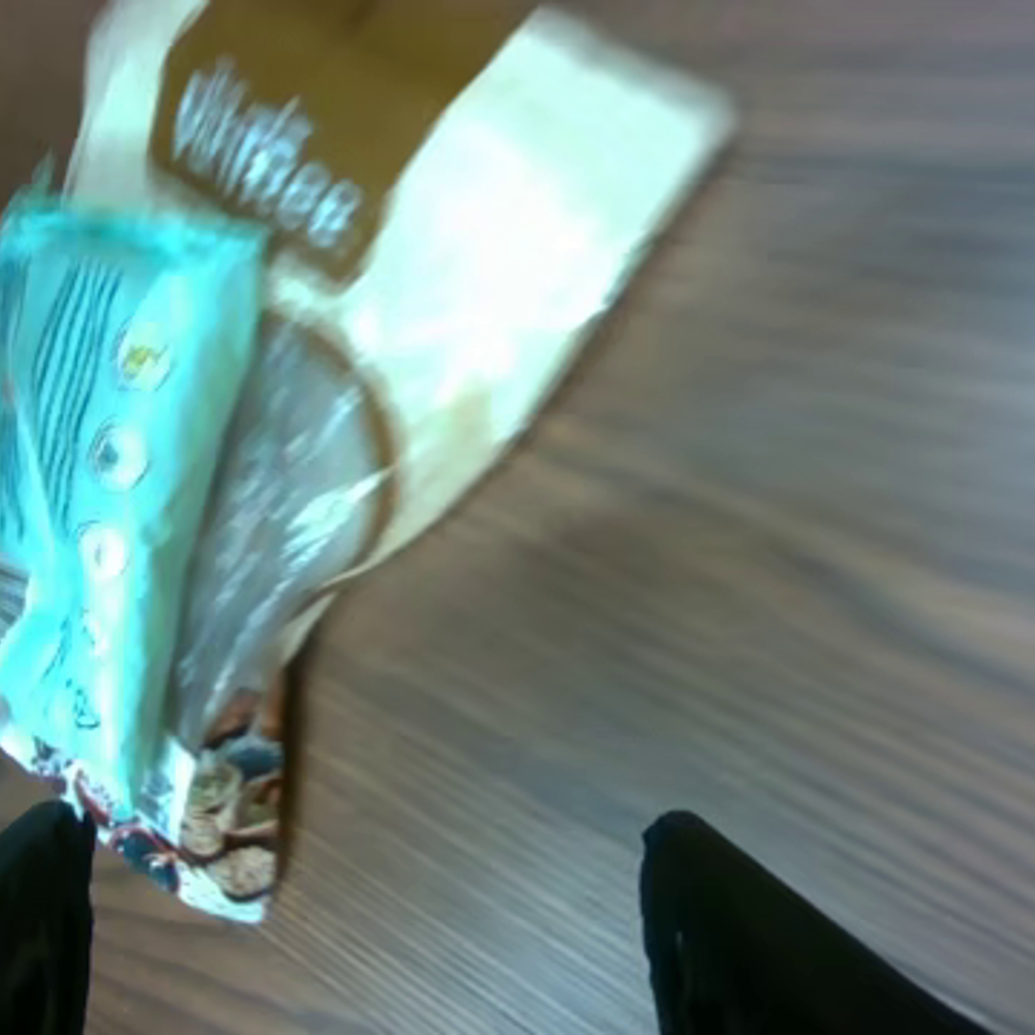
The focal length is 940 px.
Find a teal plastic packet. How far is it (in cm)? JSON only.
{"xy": [122, 291], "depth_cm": 17.7}
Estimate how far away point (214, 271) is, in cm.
17.5
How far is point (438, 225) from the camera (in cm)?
18.0
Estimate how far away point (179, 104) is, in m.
0.20
